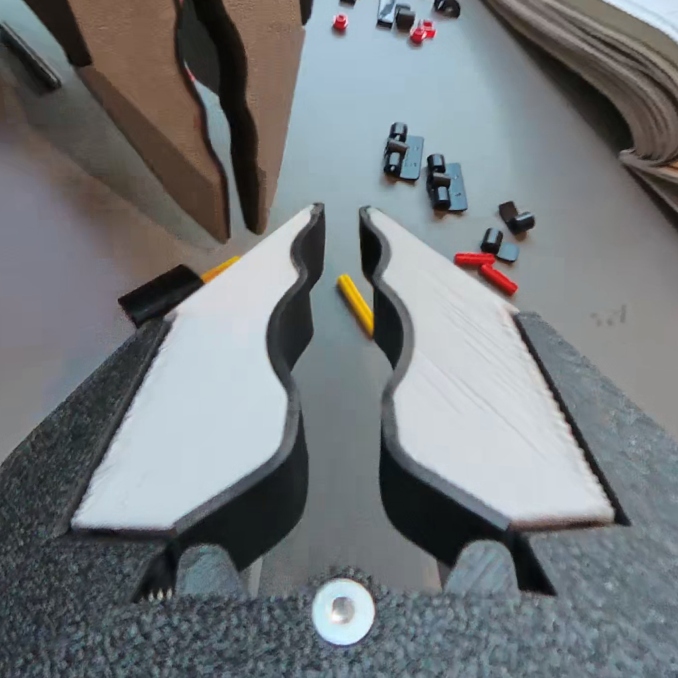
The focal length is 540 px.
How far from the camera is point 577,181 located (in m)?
0.230

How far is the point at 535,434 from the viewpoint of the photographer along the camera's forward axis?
7.7cm

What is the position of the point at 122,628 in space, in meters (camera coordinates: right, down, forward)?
(-0.020, 0.026, 0.055)

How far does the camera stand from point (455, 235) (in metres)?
0.208

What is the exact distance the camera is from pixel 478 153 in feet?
0.740

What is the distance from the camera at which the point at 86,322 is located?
0.559 feet

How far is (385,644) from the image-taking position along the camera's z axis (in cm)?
5.4

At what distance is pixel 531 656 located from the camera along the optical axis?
0.053 m

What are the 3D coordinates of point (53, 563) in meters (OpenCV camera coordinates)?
(-0.031, 0.024, 0.064)

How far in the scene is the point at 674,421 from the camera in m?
0.196

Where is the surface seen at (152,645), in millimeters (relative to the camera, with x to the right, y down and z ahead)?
(-17, 27, 54)

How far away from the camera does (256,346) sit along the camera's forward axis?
0.295ft
